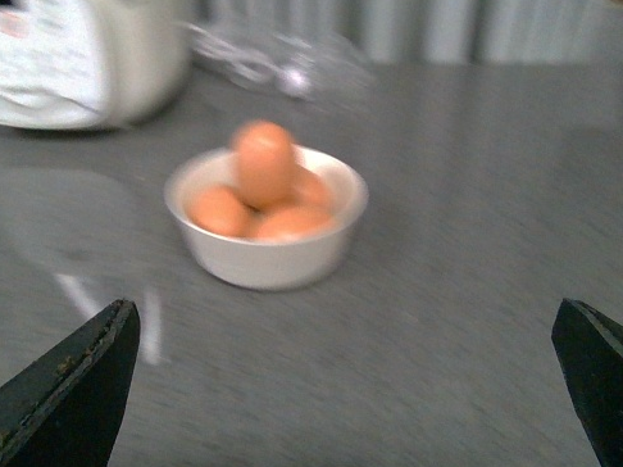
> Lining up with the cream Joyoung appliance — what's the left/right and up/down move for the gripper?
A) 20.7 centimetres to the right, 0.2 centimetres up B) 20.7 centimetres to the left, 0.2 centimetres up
B)
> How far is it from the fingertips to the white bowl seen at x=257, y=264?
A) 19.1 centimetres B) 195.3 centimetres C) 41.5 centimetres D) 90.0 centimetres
A)
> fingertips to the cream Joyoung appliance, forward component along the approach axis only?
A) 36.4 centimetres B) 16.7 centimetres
A)
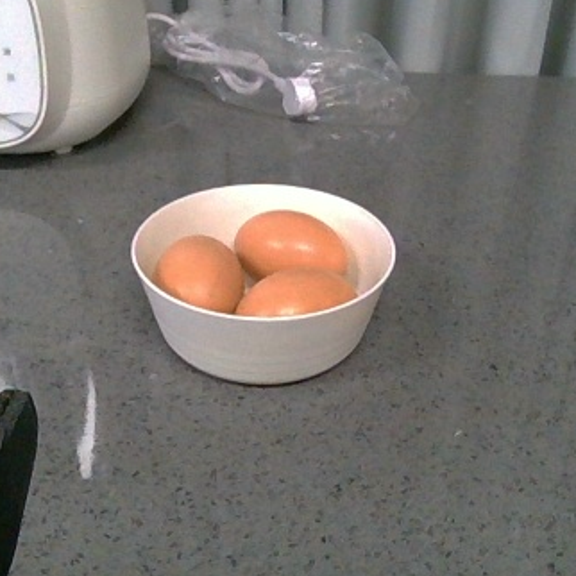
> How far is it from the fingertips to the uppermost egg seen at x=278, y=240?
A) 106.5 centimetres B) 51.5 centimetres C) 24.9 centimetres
C)
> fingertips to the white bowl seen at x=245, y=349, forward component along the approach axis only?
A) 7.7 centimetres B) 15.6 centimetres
B)
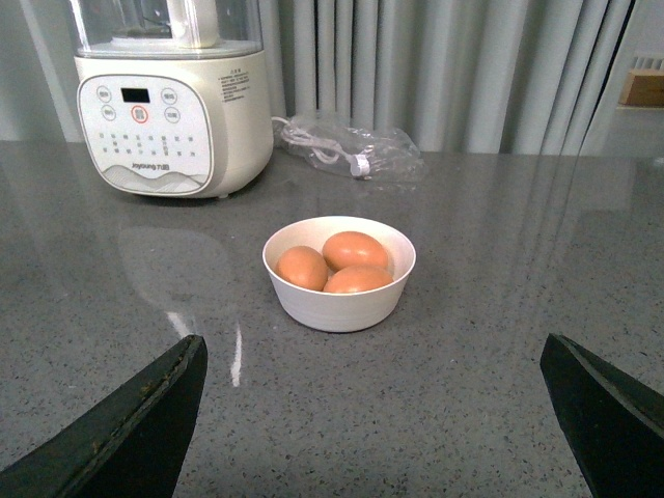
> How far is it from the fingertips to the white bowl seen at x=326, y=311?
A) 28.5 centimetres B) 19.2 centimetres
B)
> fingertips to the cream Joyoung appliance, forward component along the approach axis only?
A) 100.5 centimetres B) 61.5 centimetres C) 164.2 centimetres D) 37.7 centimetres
D)
